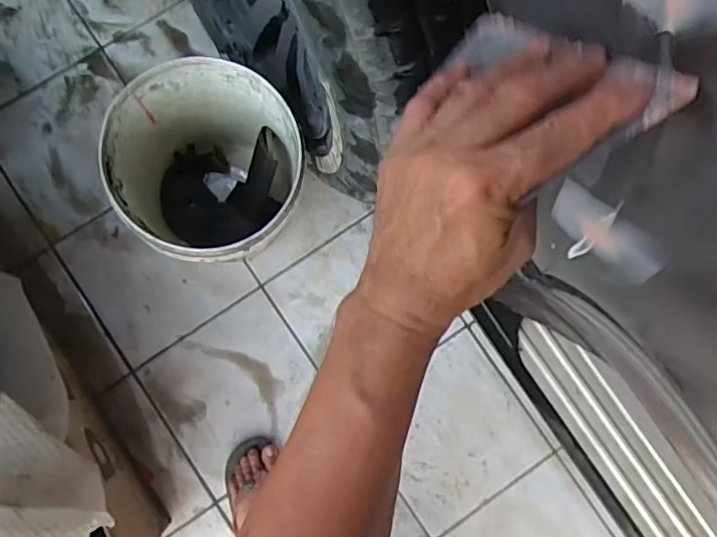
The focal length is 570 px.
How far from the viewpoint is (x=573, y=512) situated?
3.902ft

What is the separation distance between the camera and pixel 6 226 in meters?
1.157

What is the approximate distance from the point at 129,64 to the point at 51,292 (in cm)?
55.6

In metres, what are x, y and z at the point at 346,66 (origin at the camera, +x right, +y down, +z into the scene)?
(-0.013, -0.219, 0.614)

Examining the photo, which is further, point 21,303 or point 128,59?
point 128,59

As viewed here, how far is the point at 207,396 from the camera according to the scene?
1142mm

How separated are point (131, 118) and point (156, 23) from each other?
1.627ft

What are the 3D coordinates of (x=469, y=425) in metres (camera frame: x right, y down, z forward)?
(0.231, 0.327, 1.201)

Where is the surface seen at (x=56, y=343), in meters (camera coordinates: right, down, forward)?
(-0.585, 0.145, 1.062)

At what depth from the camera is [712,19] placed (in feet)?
0.828

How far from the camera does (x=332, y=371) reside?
0.995 ft

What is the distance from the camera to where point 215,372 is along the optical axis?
1150 mm

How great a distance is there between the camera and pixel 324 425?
29.6 cm

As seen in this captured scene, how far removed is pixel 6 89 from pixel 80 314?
1.897 ft

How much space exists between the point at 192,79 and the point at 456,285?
32.70 inches

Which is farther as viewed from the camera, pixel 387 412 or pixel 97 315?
pixel 97 315

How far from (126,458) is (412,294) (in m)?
0.963

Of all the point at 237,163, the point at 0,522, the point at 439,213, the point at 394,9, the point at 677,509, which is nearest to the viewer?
the point at 439,213

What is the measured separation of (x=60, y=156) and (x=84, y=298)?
339 millimetres

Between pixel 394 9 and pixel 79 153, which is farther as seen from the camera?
pixel 79 153

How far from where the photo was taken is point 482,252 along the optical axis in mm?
275

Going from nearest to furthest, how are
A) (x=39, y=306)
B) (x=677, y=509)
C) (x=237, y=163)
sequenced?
(x=677, y=509) → (x=39, y=306) → (x=237, y=163)

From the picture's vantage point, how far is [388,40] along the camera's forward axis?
575mm
